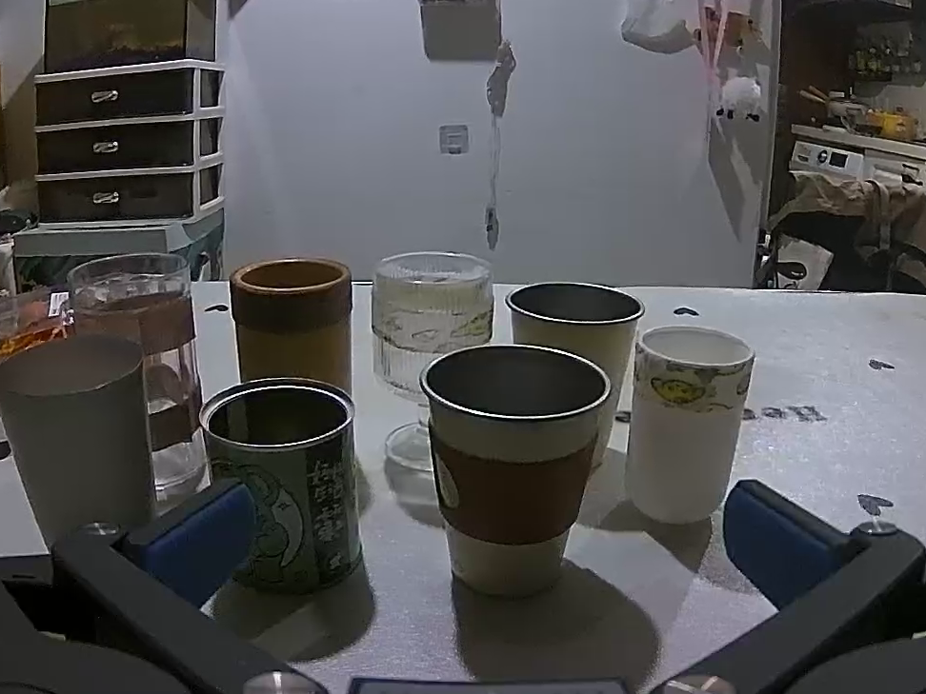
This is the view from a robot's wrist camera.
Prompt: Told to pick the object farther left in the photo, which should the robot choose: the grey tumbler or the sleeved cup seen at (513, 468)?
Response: the grey tumbler

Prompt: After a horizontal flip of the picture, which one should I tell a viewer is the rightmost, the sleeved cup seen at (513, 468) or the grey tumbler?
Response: the grey tumbler

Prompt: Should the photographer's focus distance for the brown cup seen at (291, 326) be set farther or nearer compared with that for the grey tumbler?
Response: farther

